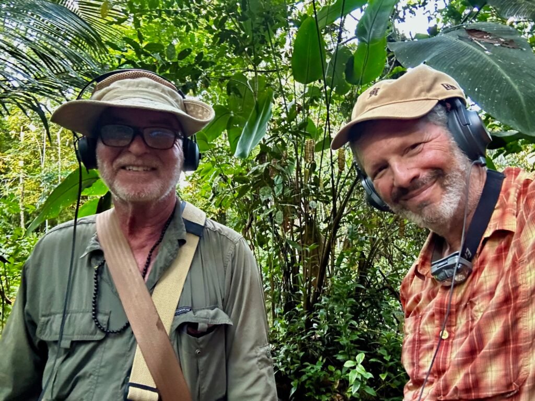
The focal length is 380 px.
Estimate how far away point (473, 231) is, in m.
1.018
